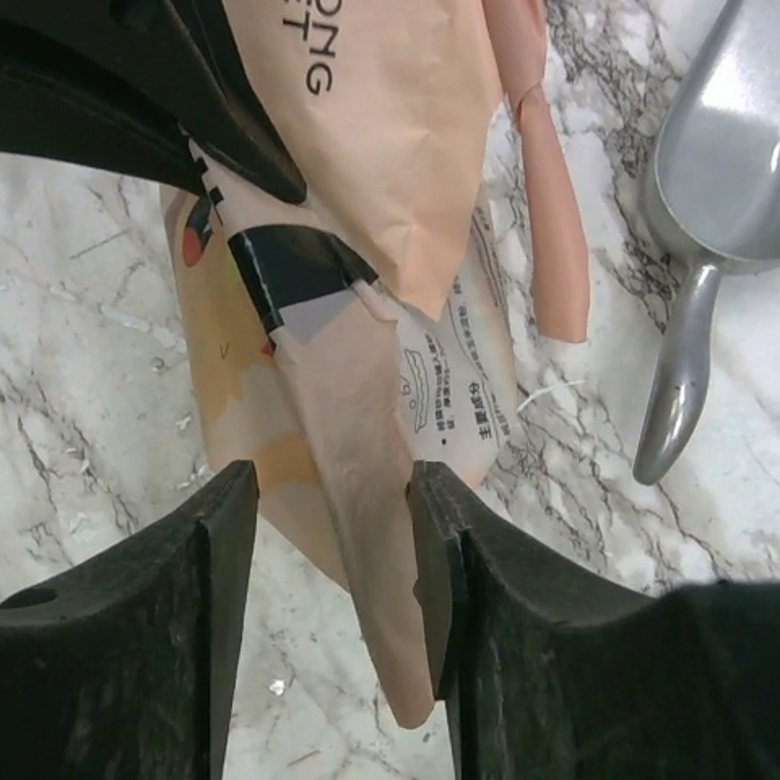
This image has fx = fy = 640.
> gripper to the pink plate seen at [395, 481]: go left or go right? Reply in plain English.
I can't spot any pink plate.
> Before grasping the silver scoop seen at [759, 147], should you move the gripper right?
yes
